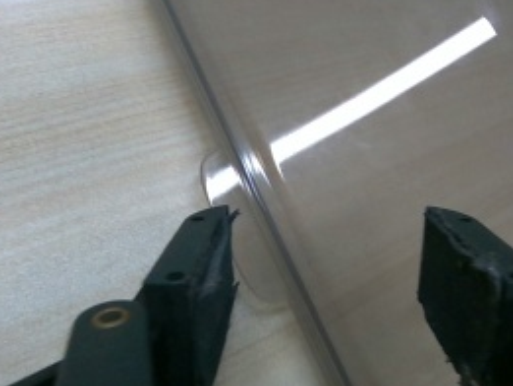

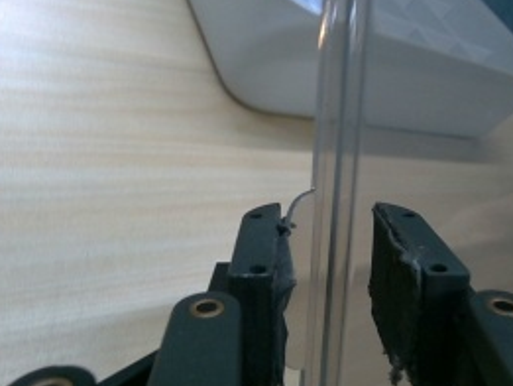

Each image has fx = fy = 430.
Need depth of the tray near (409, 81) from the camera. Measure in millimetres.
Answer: Roughly 150 mm.
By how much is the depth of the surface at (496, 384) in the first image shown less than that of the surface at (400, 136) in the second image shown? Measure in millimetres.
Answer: 88 mm.
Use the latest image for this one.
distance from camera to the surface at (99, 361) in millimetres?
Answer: Roughly 154 mm.
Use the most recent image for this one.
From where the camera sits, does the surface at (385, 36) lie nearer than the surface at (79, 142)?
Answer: Yep.
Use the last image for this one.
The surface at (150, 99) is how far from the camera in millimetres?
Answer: Roughly 248 mm.
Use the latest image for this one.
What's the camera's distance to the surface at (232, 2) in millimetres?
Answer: Roughly 258 mm.
